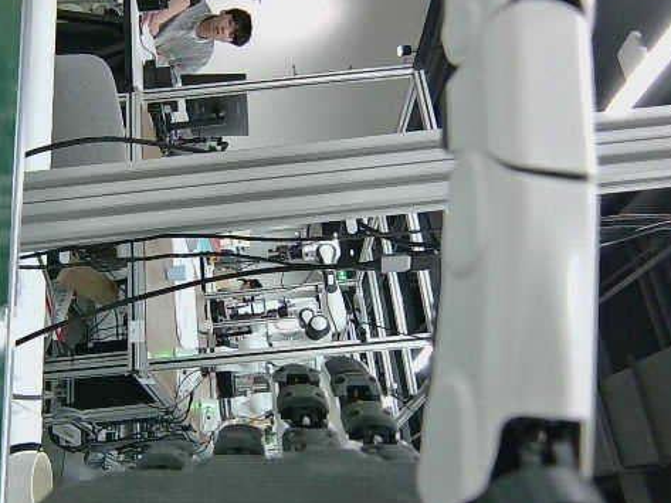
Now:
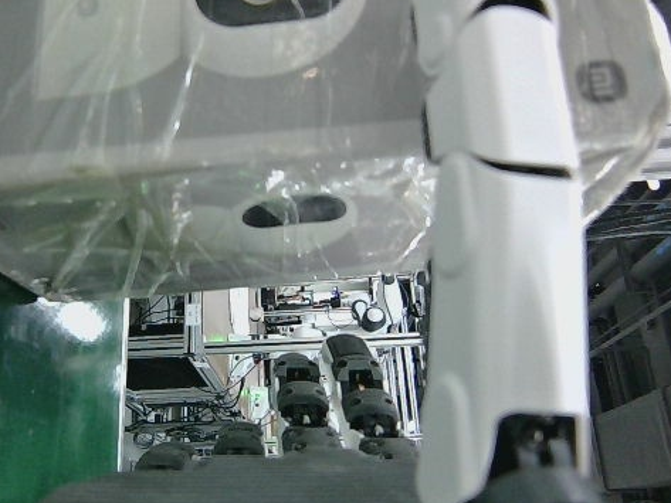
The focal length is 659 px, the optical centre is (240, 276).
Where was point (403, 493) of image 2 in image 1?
on the gripper
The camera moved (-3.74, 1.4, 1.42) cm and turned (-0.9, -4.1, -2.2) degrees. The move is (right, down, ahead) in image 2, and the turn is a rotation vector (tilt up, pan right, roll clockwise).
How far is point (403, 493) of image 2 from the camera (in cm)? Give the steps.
Match in image 1: it moves with the camera, so can't triangulate
Estimated depth ≈ 9.5 cm
